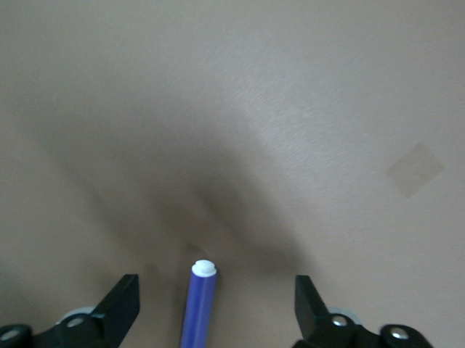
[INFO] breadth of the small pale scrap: 28 millimetres
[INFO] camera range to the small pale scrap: 172 millimetres
